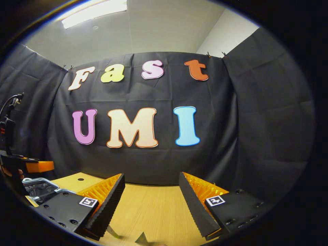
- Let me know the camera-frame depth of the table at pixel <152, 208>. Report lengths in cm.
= 41.0
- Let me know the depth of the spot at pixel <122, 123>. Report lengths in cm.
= 73.6
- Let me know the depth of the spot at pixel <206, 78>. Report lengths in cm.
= 83.4
